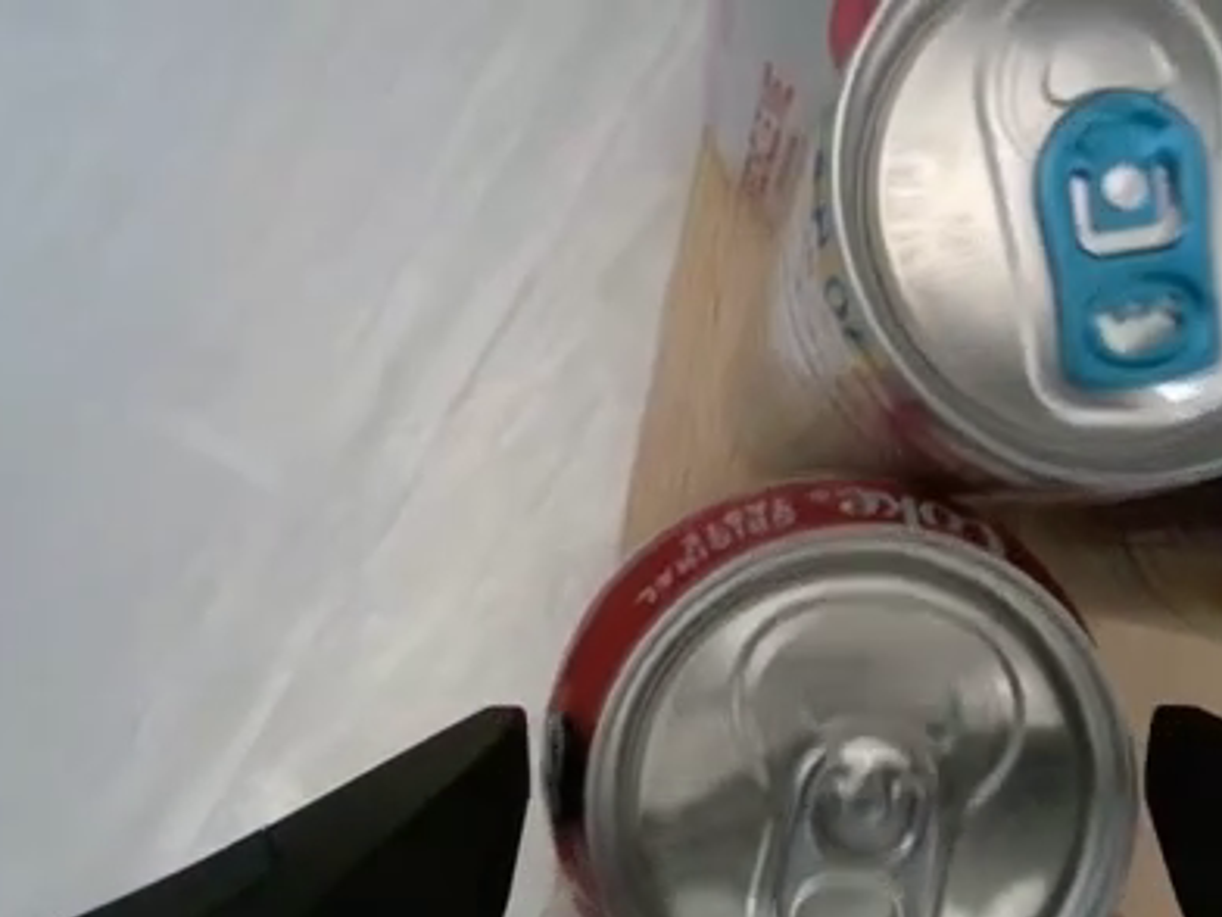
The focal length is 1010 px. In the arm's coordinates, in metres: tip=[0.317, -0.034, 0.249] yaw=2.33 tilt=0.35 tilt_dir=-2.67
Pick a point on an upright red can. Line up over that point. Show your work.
Upright red can: pixel (837, 793)
Spot straight below the gripper: (828, 747)
Offset right in the picture ≈ -0.002 m
Offset up in the picture ≈ -0.002 m
Picture right, in the arm's axes = (cos(yaw), sin(yaw)) = (cos(2.33), sin(2.33)) = (-0.688, 0.725)
Picture up, in the arm's axes = (-sin(yaw), cos(yaw)) = (-0.725, -0.688)
Move = offset right × picture right + offset up × picture up = -0.002 × (-0.688, 0.725) + (-0.002) × (-0.725, -0.688) = (0.003, 0.000) m
Target = tip + move = (0.317, -0.034) + (0.003, 0.000) = (0.320, -0.034) m
Length of the move = √(0.003² + 0.000²) = 0.003 m
Lined up already (within 0.02 m)? 0.003 < 0.02, so yes
